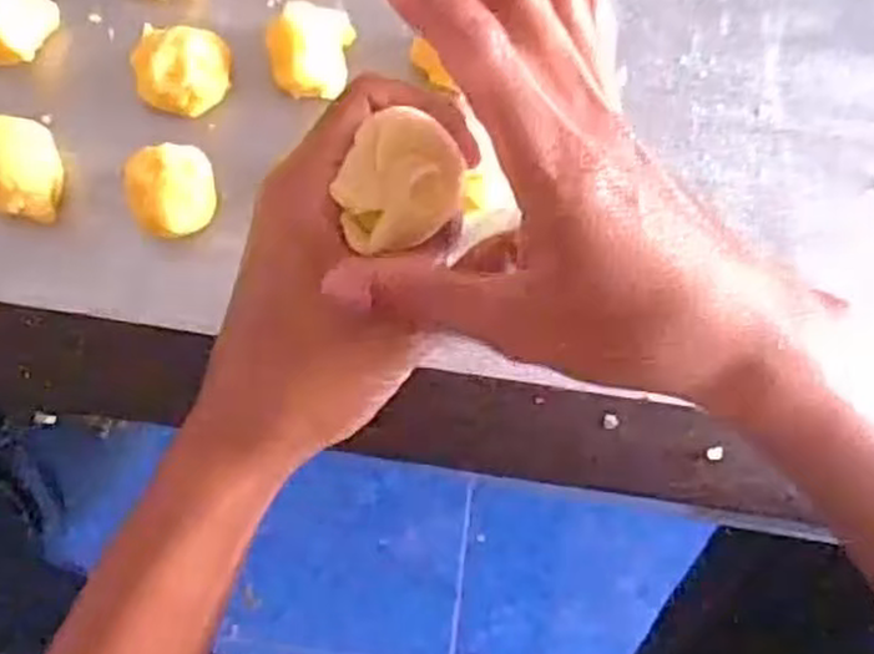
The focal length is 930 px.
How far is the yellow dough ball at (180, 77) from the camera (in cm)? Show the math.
Edges: (132, 71), (232, 71)
Real size ≈ 3.8 cm
Apparent size = 232 - 132 = 100 px
Distance = focal length * real size / apparent size = 930 * 3.8 / 100 = 35.3 cm
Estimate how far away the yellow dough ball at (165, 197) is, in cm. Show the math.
Edges: (170, 143), (170, 240)
Real size ≈ 3.6 cm
Apparent size = 240 - 143 = 97 px
Distance = focal length * real size / apparent size = 930 * 3.6 / 97 = 34.5 cm
